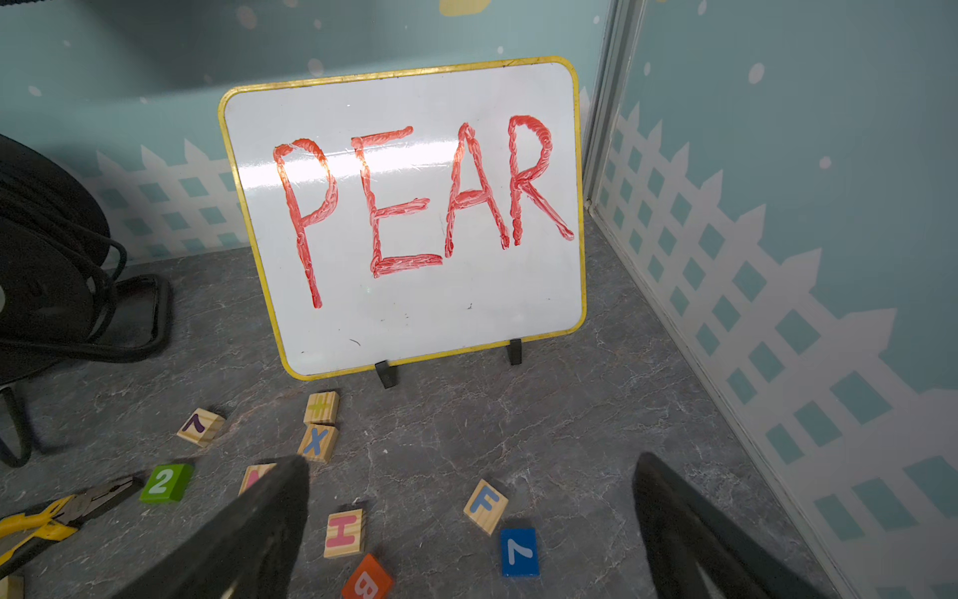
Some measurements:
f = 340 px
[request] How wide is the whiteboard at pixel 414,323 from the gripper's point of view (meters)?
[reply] 0.353 m
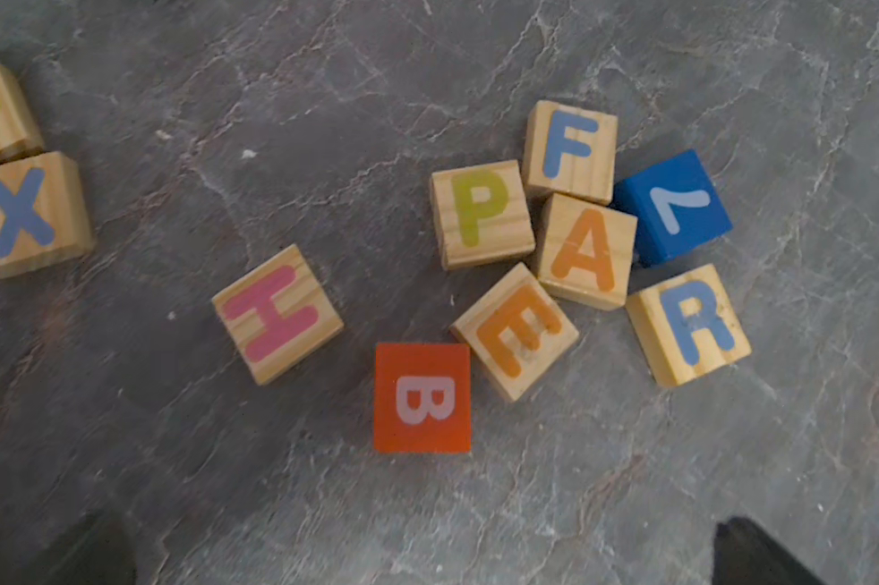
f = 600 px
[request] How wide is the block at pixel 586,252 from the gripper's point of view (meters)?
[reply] 0.031 m
